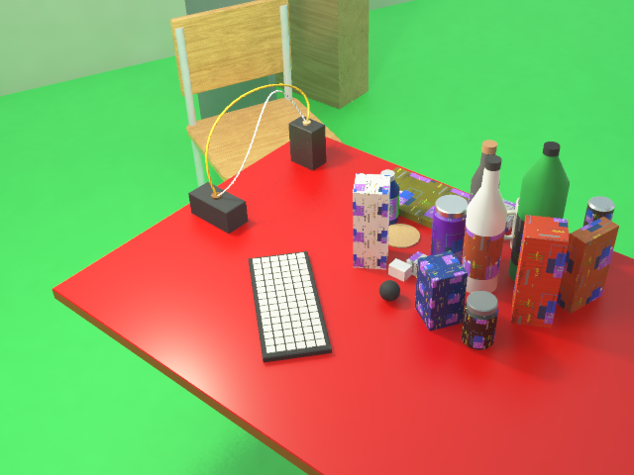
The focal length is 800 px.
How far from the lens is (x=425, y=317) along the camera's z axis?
1544 millimetres

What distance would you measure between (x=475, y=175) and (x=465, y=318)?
1.175ft

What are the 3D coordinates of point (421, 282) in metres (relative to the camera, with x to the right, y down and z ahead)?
(0.200, 0.086, 1.524)

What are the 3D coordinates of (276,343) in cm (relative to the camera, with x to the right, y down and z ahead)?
(-7.6, 20.1, 150.2)

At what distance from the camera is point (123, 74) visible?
422.4 centimetres

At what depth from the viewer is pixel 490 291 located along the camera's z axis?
1.618 meters

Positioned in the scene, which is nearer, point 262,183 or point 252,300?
point 252,300

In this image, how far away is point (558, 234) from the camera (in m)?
1.424

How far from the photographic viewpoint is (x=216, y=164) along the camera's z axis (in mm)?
2627

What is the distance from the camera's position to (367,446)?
4.361 feet

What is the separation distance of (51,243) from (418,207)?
5.805ft

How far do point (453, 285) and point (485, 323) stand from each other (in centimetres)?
9.3

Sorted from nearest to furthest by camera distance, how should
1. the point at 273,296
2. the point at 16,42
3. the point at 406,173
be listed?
the point at 273,296
the point at 406,173
the point at 16,42

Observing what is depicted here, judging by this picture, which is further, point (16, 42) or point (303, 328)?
point (16, 42)

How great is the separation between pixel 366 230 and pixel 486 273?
0.844 ft

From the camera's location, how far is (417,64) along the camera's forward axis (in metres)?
4.205

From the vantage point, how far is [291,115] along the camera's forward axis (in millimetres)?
2875

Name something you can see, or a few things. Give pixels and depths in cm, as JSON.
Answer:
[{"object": "coaster", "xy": [402, 236], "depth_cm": 177.4}]
